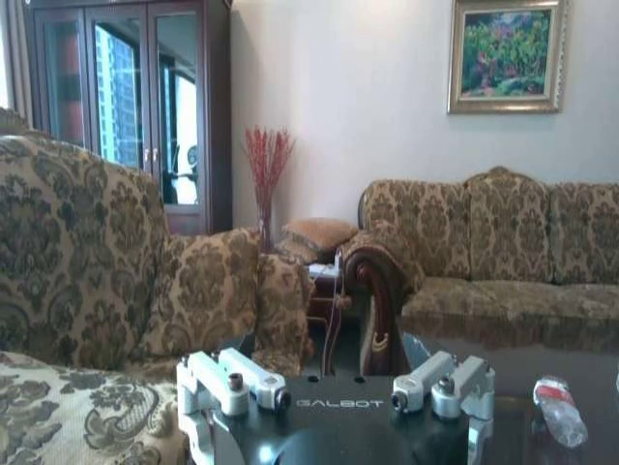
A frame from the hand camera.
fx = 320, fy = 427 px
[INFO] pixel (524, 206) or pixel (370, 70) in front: pixel (524, 206)
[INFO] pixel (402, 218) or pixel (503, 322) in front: pixel (503, 322)
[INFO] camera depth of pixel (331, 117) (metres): 2.63
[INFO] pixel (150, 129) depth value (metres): 2.42
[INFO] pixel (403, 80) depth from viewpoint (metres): 2.53
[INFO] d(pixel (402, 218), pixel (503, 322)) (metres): 1.07
